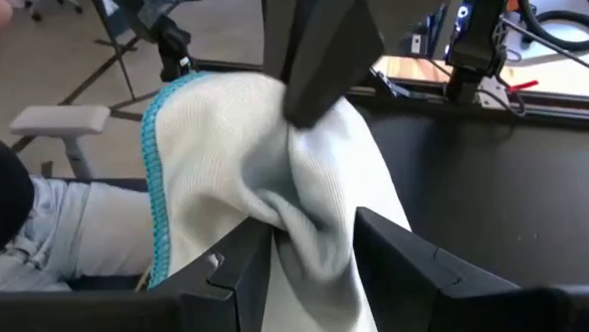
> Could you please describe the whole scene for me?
A pale cloth with teal stitching along one edge is bunched up between the black fingers of a gripper, above a dark tabletop. To the left, a person in light-coloured shorts or trousers is seated near a light grey chair armrest, with tripod-like legs on the floor behind. Black equipment and cables are visible along the far side of the table.
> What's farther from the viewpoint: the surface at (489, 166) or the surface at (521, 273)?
The surface at (489, 166)
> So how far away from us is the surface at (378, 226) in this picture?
8.9 cm
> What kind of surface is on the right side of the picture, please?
A dark, smooth tabletop
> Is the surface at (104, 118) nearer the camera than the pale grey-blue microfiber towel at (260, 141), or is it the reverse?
The pale grey-blue microfiber towel at (260, 141)
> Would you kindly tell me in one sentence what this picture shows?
It shows a close-up view from a gripper with black fingers around a bunched, pale cloth with a teal stitched edge, beside a dark table and a seated person.
